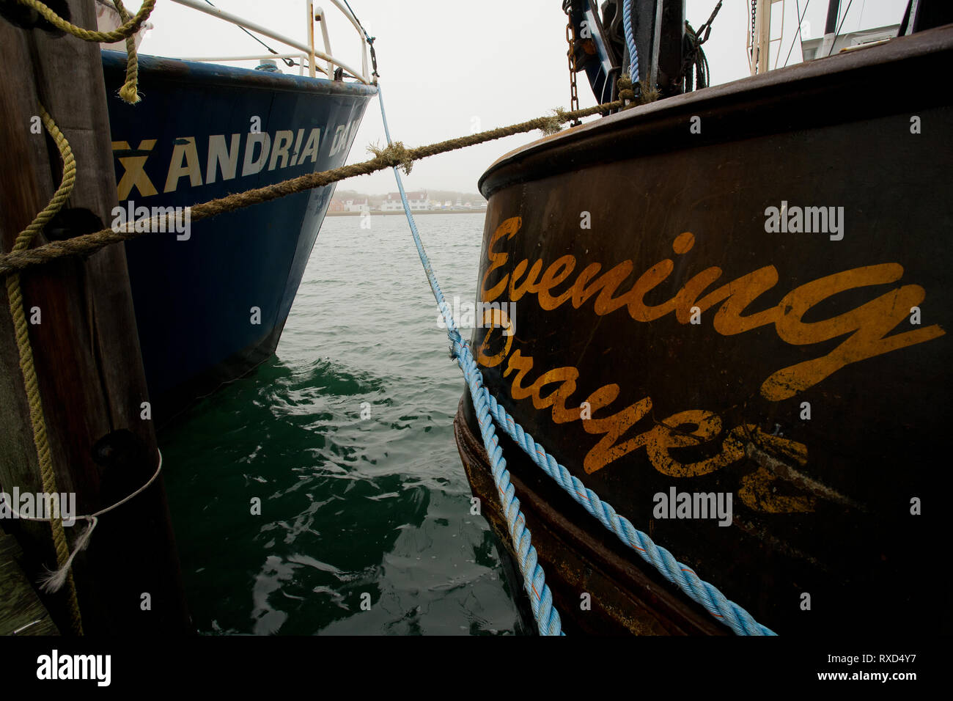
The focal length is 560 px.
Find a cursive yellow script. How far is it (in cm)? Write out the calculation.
Pixel: (733, 304)
Edge pixels: (489, 270), (939, 335)
Size in the image = sqrt((939 - 489)**2 + (335 - 270)**2) = 455 px
Actual size ~ 141.6 cm
Distance from the camera = focal length * actual size / size in the image = 560 * 141.6 / 455 = 174.3 cm
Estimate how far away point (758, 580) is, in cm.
180.5
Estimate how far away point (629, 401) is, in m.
2.005
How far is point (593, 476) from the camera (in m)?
2.127
